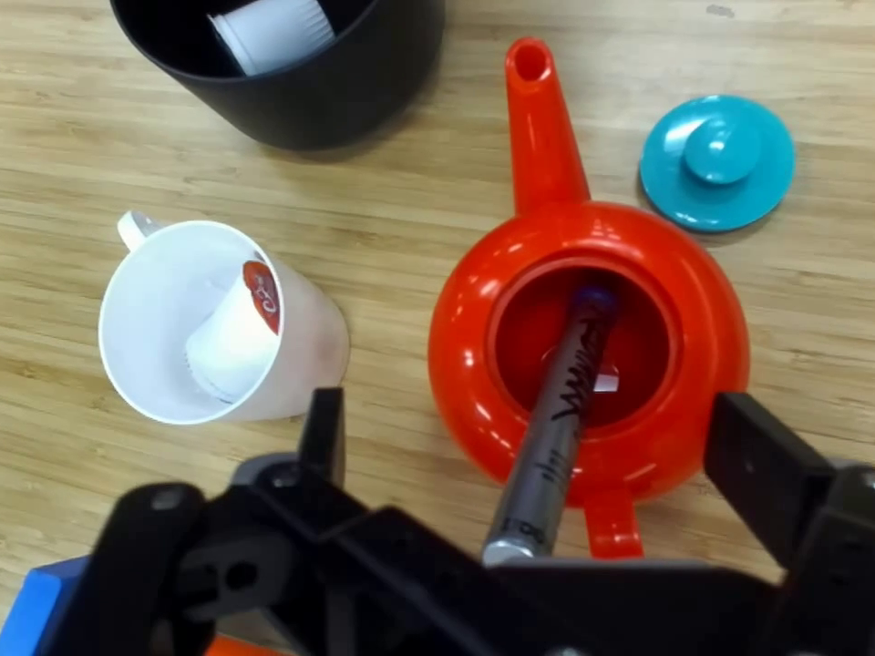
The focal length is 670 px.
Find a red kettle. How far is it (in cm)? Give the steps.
Pixel: (706, 336)
Opposite edges: (438, 408), (672, 225)
Span in the image = √((672 − 438)² + (408 − 225)²) = 297 px
Actual span ≈ 9.2 cm
Distance = focal length × actual span ÷ span in the image = 670 × 9.2 ÷ 297 = 20.8 cm
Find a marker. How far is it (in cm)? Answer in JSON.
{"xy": [556, 433], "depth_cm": 17.3}
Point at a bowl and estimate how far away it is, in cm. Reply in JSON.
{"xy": [332, 109], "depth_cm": 27.0}
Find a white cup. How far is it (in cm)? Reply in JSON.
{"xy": [277, 35], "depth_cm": 29.2}
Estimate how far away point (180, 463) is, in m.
0.318
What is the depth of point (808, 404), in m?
0.255
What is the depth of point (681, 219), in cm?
26.8
